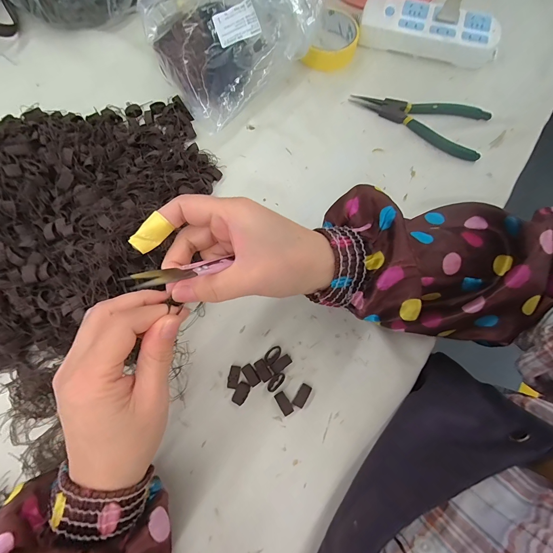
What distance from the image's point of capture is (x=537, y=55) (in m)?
0.421

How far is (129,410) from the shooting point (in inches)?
6.63

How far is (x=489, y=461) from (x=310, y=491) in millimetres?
140

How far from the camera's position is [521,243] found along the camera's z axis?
0.225 m

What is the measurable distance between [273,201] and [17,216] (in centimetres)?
26.2

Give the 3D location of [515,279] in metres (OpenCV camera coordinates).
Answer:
(0.173, 0.002, 0.212)

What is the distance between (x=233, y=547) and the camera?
0.235 metres

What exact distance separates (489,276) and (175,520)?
1.068ft

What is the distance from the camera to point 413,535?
0.673ft

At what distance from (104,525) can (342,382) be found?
0.201 m

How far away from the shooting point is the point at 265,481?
9.95 inches

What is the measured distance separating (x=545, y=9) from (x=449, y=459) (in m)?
0.623

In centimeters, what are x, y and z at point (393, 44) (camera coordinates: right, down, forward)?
(16.3, -32.4, 40.9)

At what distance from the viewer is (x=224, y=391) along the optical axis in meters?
0.277

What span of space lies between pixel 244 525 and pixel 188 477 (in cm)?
6.0

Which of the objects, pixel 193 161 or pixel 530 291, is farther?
pixel 193 161

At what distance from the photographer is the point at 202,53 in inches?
13.77

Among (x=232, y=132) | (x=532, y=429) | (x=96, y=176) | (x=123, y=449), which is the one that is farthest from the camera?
(x=232, y=132)

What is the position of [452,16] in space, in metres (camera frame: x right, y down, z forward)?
(0.231, -0.342, 0.384)

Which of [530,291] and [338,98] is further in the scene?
[338,98]

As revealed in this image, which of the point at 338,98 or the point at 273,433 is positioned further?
the point at 338,98

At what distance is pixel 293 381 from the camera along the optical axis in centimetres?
28.0

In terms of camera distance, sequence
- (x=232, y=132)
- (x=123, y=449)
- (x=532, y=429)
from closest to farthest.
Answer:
1. (x=123, y=449)
2. (x=532, y=429)
3. (x=232, y=132)
